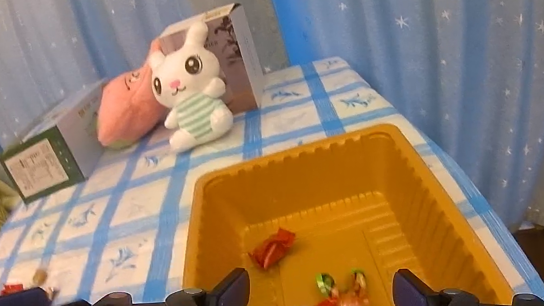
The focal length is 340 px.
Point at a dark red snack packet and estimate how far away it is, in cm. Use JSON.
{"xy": [277, 245], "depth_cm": 31.9}
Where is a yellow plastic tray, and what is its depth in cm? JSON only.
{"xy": [361, 200], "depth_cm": 36.5}
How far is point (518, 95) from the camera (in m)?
0.758
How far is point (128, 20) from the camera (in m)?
0.686
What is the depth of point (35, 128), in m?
0.517
